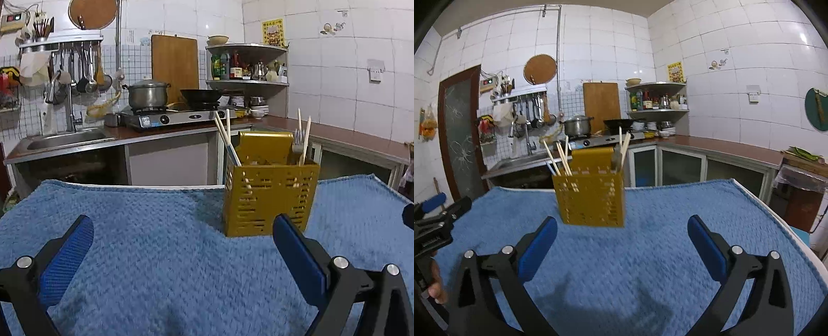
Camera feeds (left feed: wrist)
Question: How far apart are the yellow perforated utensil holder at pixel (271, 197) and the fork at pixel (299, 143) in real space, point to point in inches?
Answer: 4.9 inches

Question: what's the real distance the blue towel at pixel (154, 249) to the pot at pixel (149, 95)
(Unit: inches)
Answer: 42.1 inches

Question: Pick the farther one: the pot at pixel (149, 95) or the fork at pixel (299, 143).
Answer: the pot

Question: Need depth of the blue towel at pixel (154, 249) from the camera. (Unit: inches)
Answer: 12.7 inches

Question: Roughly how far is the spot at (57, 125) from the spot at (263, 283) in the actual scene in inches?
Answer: 59.0 inches

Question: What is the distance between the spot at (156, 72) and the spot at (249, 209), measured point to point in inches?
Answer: 59.7 inches

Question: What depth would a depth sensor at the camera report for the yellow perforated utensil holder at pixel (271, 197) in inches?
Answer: 13.4 inches

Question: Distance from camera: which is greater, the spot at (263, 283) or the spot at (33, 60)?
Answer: the spot at (33, 60)

